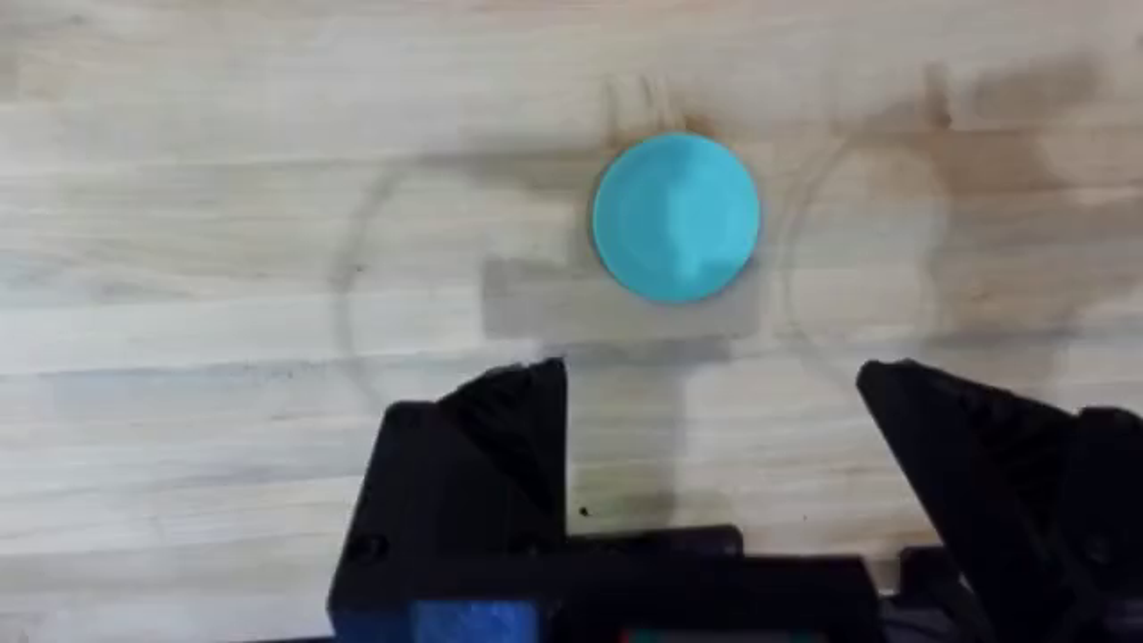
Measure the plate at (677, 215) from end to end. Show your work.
Real size ≈ 11.5 cm
Endpoints: (675, 133), (675, 302)
Size in pixels = 302 - 133 = 169 px
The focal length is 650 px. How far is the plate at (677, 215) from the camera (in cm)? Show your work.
Distance = focal length * real size / size in pixels = 650 * 11.5 / 169 = 44.2 cm
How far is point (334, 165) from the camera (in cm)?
44.0
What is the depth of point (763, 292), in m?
0.467
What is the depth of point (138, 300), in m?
0.451
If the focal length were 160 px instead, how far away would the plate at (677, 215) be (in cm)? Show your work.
Distance = focal length * real size / size in pixels = 160 * 11.5 / 169 = 10.9 cm
